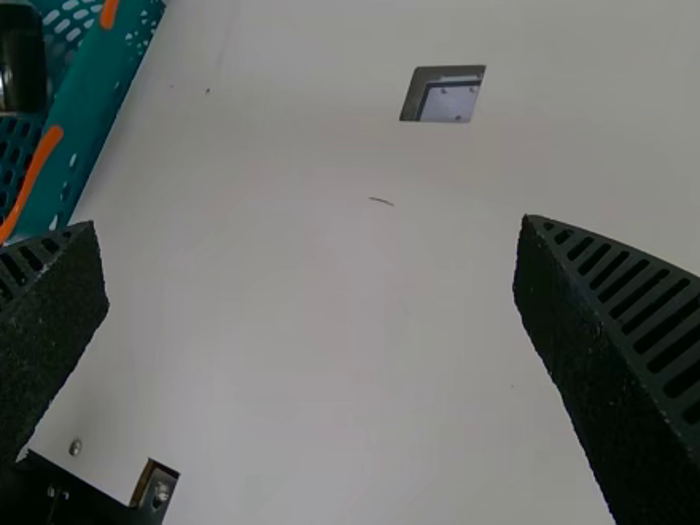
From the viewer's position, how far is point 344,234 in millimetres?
489

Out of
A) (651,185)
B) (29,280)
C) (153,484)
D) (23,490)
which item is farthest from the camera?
(23,490)

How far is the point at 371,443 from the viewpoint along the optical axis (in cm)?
42.0

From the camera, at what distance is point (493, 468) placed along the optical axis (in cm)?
37.6

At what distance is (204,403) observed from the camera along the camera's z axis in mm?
500

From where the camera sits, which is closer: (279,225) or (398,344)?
(398,344)

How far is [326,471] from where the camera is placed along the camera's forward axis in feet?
1.405

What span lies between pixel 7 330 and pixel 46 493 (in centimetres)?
54.9

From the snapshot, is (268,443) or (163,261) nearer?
(268,443)

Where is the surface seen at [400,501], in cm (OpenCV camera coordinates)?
(3.1, 15.1, 39.7)

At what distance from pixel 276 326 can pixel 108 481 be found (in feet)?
0.642

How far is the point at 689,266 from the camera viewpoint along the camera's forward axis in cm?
36.1

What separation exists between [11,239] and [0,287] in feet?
2.151

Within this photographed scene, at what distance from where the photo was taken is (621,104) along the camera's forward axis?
1.355 ft

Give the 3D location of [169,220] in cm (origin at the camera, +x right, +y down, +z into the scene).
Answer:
(-17.3, -4.0, 59.5)

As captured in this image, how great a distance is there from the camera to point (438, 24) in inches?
20.29

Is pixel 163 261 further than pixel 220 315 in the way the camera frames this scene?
Yes

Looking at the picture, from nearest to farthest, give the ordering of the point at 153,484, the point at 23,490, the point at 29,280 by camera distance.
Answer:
1. the point at 29,280
2. the point at 153,484
3. the point at 23,490

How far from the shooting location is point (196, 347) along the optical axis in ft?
1.716

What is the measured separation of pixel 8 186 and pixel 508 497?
771 millimetres

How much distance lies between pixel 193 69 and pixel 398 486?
0.476 m

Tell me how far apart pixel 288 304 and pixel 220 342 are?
7.0cm

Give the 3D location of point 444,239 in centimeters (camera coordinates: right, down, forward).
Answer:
(6.7, -1.6, 44.3)
